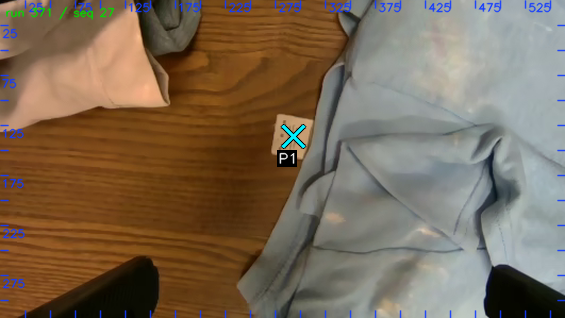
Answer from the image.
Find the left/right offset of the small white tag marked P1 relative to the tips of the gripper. left: 2.0 cm
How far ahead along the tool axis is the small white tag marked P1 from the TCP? 13.8 cm
